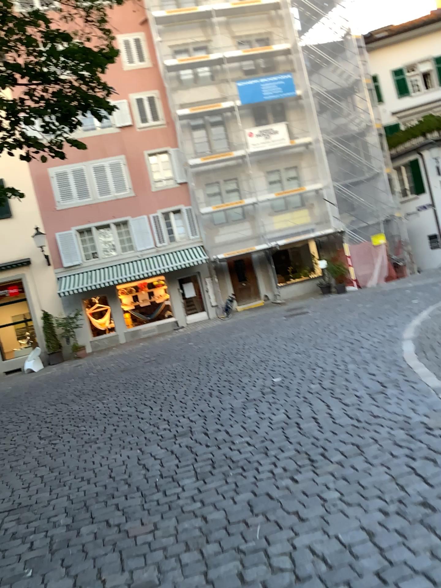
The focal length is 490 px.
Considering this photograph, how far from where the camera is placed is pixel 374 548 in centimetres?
233

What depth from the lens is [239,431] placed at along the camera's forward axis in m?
4.59

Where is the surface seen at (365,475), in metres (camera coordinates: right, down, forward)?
(0.93, 1.20, 3.12)

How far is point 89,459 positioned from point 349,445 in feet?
8.12

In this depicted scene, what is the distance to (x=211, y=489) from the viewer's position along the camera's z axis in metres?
3.44

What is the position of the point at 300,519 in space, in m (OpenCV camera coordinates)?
(0.46, 1.31, 2.76)

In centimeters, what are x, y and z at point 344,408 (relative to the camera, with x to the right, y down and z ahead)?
(118, 114, 459)

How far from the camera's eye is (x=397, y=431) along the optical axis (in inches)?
148

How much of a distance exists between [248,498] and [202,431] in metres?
1.73

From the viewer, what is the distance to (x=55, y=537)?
3.13 m

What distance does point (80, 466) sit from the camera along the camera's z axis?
14.8ft

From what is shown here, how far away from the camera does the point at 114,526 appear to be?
3.16 meters

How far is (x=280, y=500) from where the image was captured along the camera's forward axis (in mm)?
3031

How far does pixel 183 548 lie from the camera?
2715 millimetres
